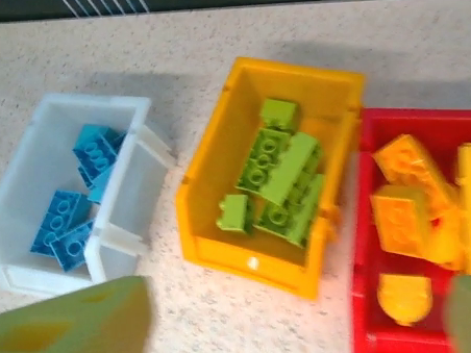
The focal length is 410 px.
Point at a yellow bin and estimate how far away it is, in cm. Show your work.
Location: (262, 268)
Edge pixels: (239, 274), (296, 66)
Span in pixels = √((296 − 239)² + (274 − 66)²) = 216 px
Real span ≈ 17.9 cm
Distance from the camera = focal length × real span / span in pixels = 410 × 17.9 / 216 = 34.0 cm
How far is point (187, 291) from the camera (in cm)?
36.2
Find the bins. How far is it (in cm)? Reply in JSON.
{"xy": [280, 115], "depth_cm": 38.6}
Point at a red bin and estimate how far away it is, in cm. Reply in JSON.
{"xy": [418, 349], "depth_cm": 27.3}
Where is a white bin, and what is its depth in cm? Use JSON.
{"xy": [11, 266], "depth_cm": 35.6}
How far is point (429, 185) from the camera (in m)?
0.303
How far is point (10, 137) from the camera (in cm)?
48.4
